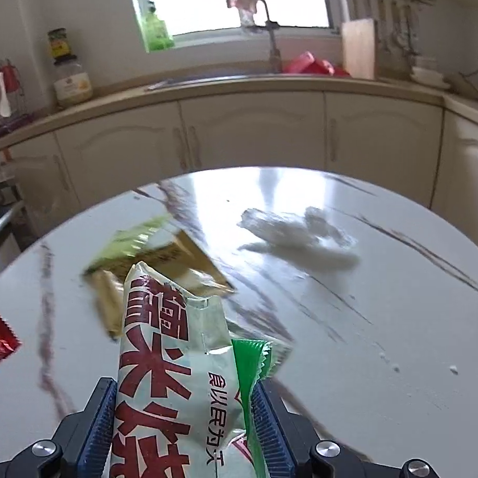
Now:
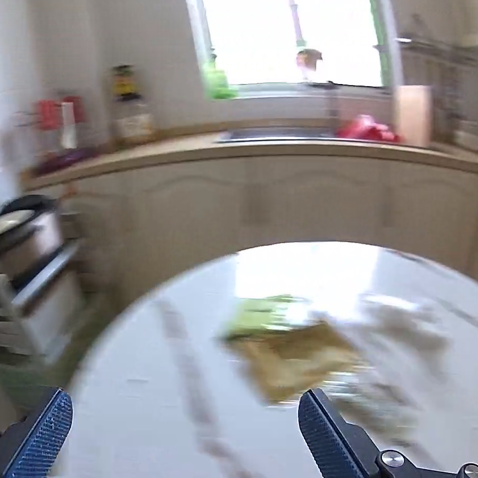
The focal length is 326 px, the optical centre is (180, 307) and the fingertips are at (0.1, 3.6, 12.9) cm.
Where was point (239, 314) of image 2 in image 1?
[108, 246]
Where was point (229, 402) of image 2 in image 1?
[69, 335]
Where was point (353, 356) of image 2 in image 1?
[219, 279]
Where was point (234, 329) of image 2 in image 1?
[95, 261]
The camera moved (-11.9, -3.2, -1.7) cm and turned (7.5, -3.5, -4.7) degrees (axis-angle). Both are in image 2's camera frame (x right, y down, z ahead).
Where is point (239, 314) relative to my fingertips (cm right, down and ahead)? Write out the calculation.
Match in image 1: (108, 246)
Lens distortion: small
Without the rotation = (108, 246) rotated by (-7.5, 3.5, 4.7) degrees = (133, 285)
Shift in x = 133 - 239 = -106 px
Pixels from centre = 133 - 180 = -47 px
Depth = (focal length * move right - pixels from centre * move ahead) / shift = (326 * (-11.9) - (-47) * (-1.7)) / (-106) = (-3879.4 - 79.9) / (-106) = -3959.3 / (-106) = 37.4 cm
Right of the camera: about 6.9 cm
Down from the camera: about 0.9 cm
Offset = (right, down, depth) - fingertips = (6.9, 0.9, 37.4) - (0.1, 3.6, 12.9) = (6.8, -2.7, 24.5) cm
Is that point where the fingertips would close? no
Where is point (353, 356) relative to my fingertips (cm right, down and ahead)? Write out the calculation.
Match in image 1: (219, 279)
Lens distortion: too large to triangulate
Depth by eye: about 28.3 cm
Right of the camera: about 16.8 cm
Down from the camera: about 4.8 cm
Offset = (right, down, depth) - fingertips = (16.8, 4.8, 28.3) - (0.1, 3.6, 12.9) = (16.7, 1.2, 15.4) cm
Is that point where the fingertips would close? no
